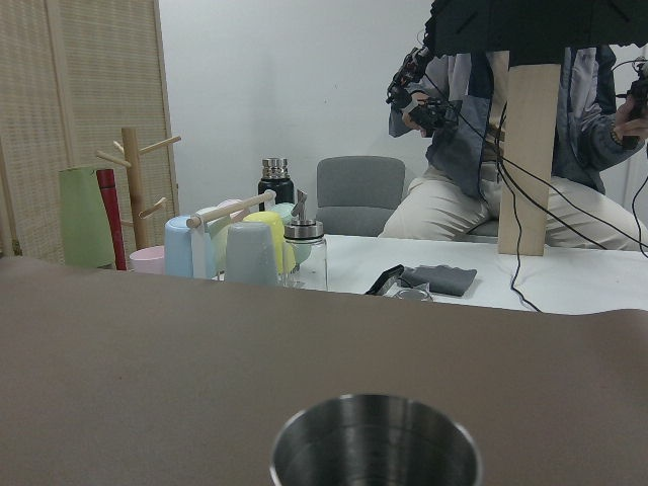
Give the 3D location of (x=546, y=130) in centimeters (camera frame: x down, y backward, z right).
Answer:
(-23.7, -96.3, 45.3)

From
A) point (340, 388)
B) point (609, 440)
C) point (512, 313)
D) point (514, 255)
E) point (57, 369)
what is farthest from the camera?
point (514, 255)

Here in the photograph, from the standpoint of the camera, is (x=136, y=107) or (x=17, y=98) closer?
(x=17, y=98)

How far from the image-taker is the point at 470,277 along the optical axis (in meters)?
0.849

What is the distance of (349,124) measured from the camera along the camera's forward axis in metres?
2.375

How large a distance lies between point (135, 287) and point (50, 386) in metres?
0.222

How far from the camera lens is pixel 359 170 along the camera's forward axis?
227.0 cm

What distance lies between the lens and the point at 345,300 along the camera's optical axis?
1.688 feet

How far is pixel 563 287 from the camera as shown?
0.837 meters

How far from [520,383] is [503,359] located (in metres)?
0.035

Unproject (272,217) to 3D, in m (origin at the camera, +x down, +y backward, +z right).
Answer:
(-0.042, -0.687, -0.076)

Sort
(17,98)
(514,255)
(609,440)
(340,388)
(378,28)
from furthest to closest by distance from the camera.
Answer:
(378,28) → (17,98) → (514,255) → (340,388) → (609,440)

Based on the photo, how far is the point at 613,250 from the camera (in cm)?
105.0

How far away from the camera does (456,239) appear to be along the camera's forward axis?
4.382ft

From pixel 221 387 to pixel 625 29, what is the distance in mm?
976

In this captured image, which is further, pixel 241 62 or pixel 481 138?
pixel 241 62

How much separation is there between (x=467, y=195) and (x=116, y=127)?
1.217 m

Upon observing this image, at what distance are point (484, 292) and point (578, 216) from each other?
556 mm

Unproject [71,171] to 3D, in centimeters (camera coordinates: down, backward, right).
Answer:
(-10.7, -67.9, -36.6)

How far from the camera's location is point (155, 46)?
170.6cm

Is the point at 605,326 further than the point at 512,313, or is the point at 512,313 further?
the point at 512,313

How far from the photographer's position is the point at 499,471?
0.260m

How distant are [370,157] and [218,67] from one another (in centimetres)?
96.6
